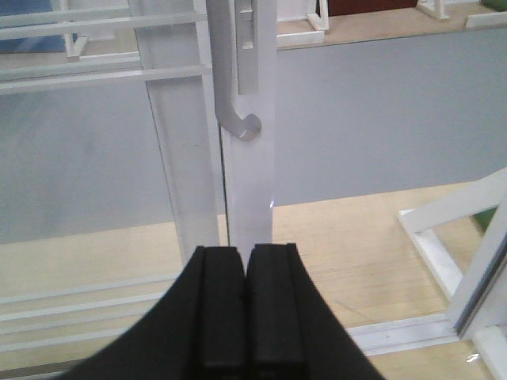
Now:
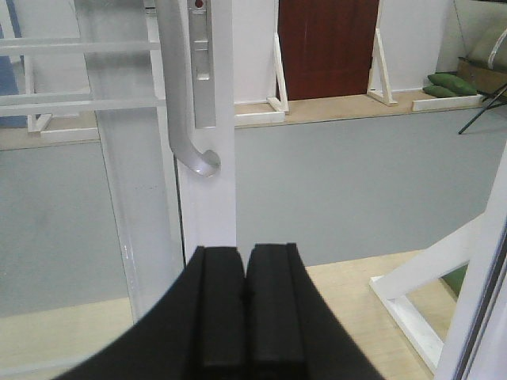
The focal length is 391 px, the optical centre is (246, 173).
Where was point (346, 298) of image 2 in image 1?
[373, 228]
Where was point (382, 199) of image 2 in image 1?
[420, 131]
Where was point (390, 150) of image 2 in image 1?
[435, 76]
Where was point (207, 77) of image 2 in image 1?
[251, 45]
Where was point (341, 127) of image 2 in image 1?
[384, 49]
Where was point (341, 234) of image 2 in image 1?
[373, 166]
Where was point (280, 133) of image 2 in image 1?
[319, 55]
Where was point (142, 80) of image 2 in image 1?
[189, 47]
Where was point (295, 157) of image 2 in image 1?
[332, 82]
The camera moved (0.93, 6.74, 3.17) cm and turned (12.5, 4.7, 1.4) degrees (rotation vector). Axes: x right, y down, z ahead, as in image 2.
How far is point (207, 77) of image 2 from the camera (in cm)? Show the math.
In image 1: (251, 45)
Lens distortion: small
Without the rotation = (251, 45) rotated by (-12.5, -4.7, -1.4) degrees = (217, 135)
Parallax in y = 135 − 77 = 58 px
Pixels from centre = 135 − 173 = -38 px
Depth = (focal length × move down − pixels from centre × move ahead) ÷ parallax = (391 × 6.74 − (-38) × 3.17) ÷ 58 = (2635.34 − (-120.46)) ÷ 58 = 2755.8 ÷ 58 = 47.5 cm
